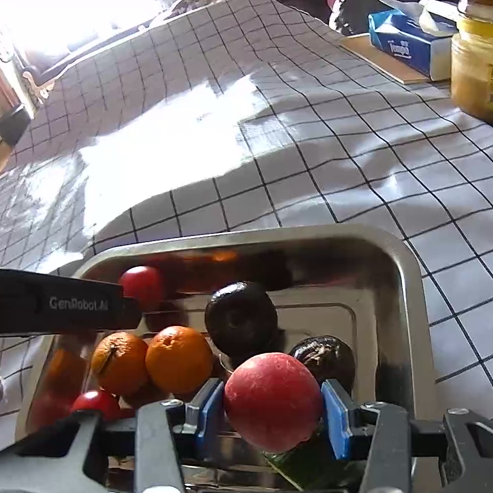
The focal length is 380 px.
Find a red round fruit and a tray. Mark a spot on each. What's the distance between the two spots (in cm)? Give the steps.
Red round fruit: at (272, 398), depth ≈ 11.8 cm
Tray: at (346, 282), depth ≈ 23.8 cm
Difference across the image ≈ 6.0 cm
Depth difference = 23.8 - 11.8 = 12.0 cm
Distance = √(difference across the image² + depth difference²) = √(6.0² + 12.0²) = 13.4 cm
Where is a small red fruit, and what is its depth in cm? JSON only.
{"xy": [96, 400], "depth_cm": 20.5}
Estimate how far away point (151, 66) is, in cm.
58.8
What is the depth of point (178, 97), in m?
0.496
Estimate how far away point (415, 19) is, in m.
0.391
